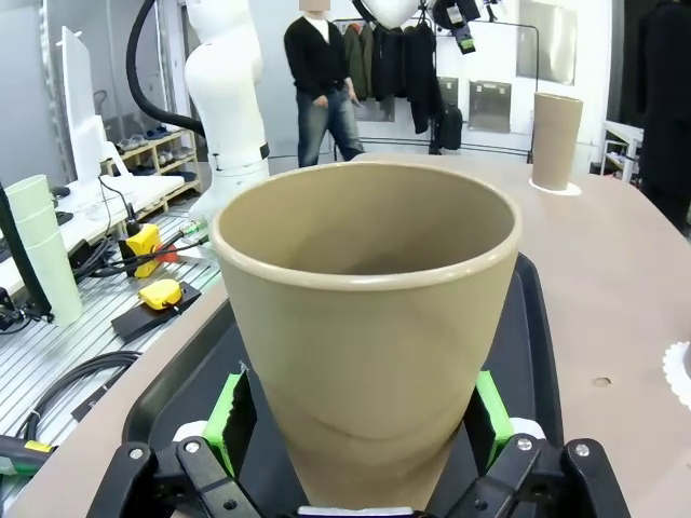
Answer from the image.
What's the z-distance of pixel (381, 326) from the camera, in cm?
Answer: Around 7.3 cm.
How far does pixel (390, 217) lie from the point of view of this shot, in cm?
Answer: Around 14.2 cm.
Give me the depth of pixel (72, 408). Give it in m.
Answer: Around 0.401 m.
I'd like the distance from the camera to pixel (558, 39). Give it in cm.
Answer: Around 284.7 cm.
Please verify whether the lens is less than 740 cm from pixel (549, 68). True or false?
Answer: True.
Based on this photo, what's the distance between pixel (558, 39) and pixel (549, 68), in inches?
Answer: Around 12.7 in.
